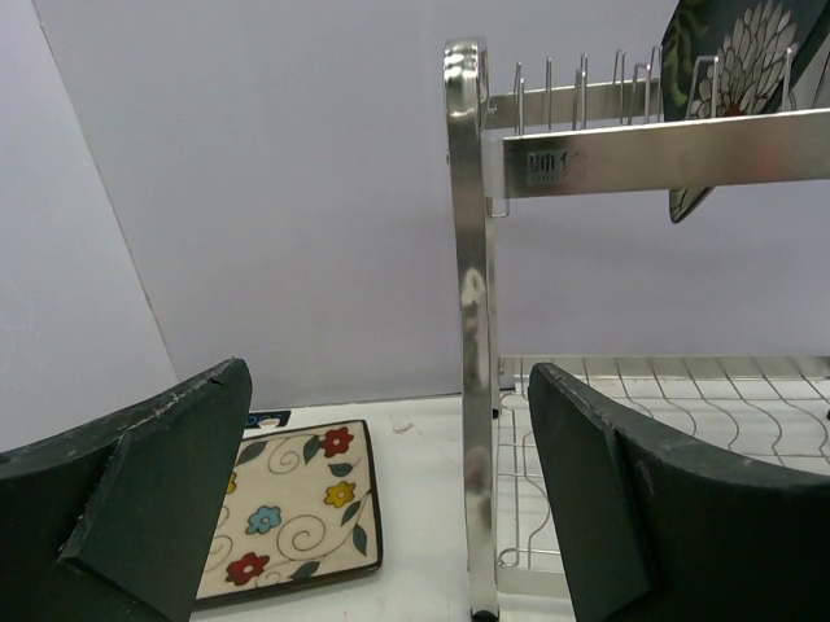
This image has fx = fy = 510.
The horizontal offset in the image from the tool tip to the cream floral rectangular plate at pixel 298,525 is 10.1 cm left.
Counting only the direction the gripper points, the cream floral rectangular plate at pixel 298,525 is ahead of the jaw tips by 7.6 cm.
